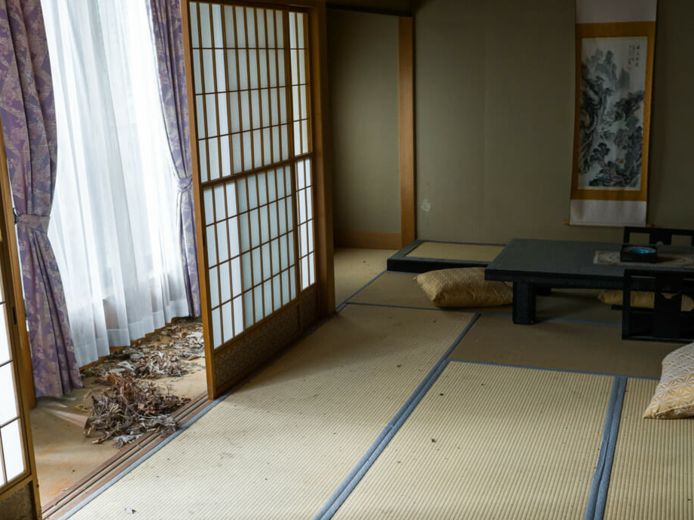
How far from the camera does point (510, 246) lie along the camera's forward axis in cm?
591

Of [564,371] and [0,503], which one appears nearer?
[0,503]

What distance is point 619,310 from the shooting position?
18.3ft

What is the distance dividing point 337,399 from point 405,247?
308 centimetres

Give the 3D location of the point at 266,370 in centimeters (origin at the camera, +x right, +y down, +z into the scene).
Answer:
(-48, 66, 475)

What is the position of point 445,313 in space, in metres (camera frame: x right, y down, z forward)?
(0.70, 0.38, 5.65)

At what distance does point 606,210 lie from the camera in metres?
6.79

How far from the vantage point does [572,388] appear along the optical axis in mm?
4247

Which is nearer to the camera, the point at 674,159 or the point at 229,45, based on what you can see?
the point at 229,45

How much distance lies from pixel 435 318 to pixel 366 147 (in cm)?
251

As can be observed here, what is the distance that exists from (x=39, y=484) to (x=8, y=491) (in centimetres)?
61

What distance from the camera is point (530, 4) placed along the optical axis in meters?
6.71

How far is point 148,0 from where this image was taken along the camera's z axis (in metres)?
5.18

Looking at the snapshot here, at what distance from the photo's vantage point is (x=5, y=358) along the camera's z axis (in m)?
3.02

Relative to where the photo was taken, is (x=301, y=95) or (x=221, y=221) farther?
(x=301, y=95)

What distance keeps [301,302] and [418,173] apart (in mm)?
2497

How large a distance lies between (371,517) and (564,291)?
11.4 feet

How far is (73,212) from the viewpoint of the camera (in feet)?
15.5

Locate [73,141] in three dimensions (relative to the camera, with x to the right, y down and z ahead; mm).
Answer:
(-1591, -688, 4711)

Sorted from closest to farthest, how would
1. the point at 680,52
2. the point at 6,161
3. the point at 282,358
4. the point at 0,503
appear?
the point at 0,503
the point at 6,161
the point at 282,358
the point at 680,52

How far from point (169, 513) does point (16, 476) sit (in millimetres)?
597

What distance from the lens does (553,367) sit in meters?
4.56

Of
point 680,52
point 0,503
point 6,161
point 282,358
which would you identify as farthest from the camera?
point 680,52
